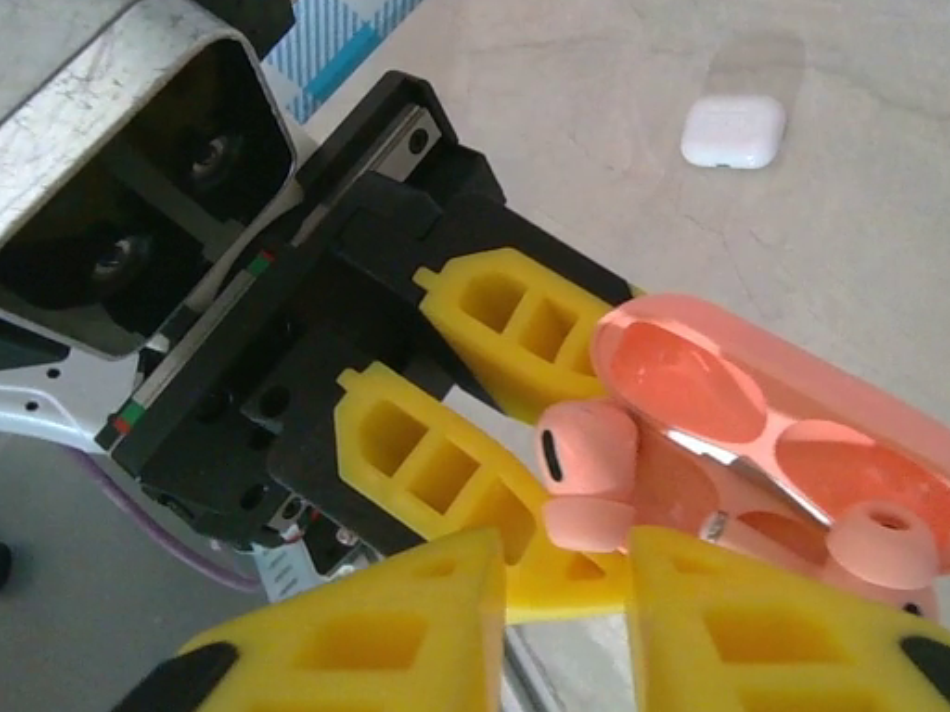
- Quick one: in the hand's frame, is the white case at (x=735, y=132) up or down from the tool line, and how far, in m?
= 0.033 down
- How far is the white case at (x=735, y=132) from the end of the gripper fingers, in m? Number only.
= 0.372
